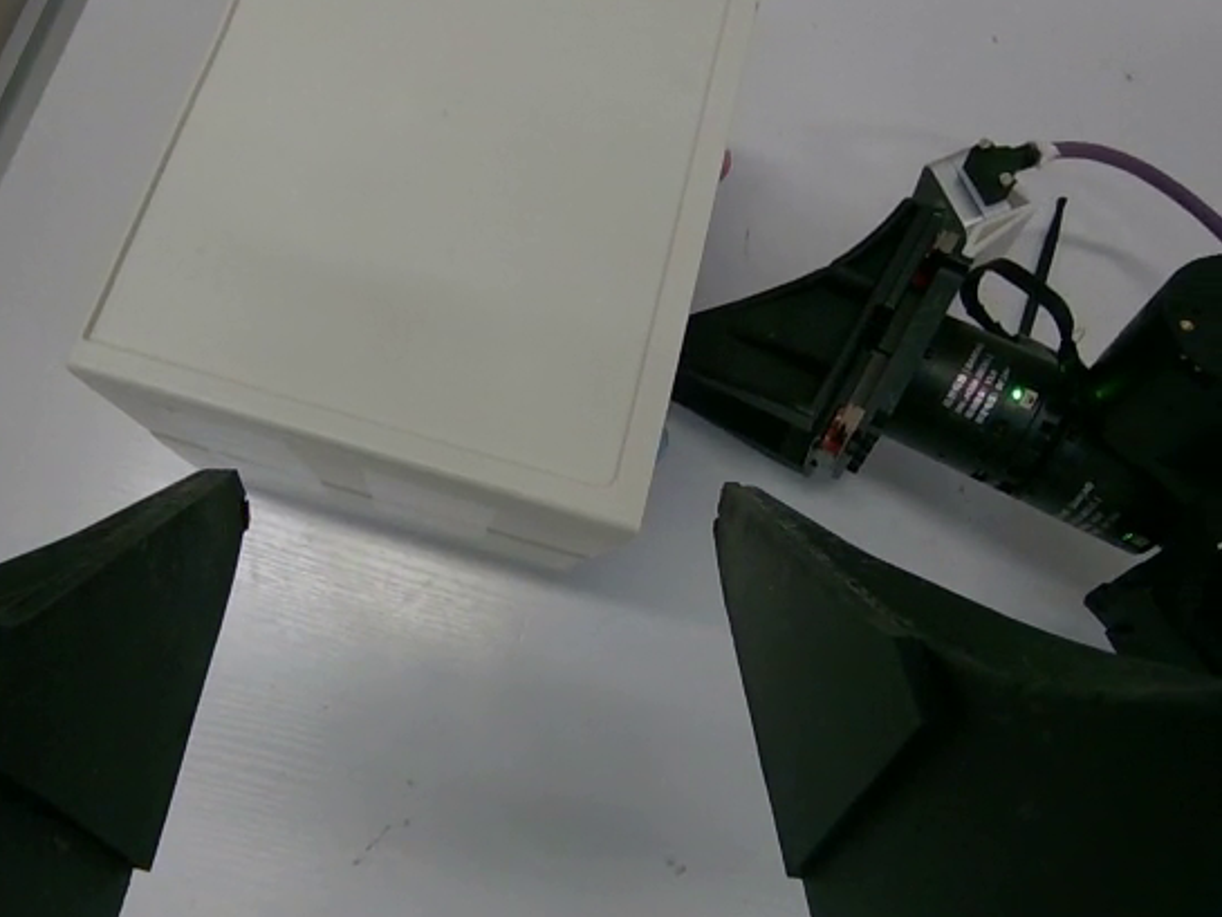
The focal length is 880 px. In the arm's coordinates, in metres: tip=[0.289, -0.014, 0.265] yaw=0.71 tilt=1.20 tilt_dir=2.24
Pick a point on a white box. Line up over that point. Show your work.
White box: pixel (442, 191)
Where the gripper would land: (435, 615)
Gap right in the image ≈ -0.006 m
Gap up in the image ≈ 0.114 m
Image right, in the arm's axes = (cos(yaw), sin(yaw)) = (cos(0.71), sin(0.71)) = (0.758, 0.652)
Image up, in the arm's axes = (-sin(yaw), cos(yaw)) = (-0.652, 0.758)
Move = gap right × image right + gap up × image up = -0.006 × (0.758, 0.652) + 0.114 × (-0.652, 0.758) = (-0.079, 0.083) m
Goal = tip + move = (0.289, -0.014) + (-0.079, 0.083) = (0.210, 0.069) m
Length of the move = √((-0.079)² + 0.083²) = 0.115 m
Lined up already (within 0.02 m)? 0.115 ≥ 0.02, so no
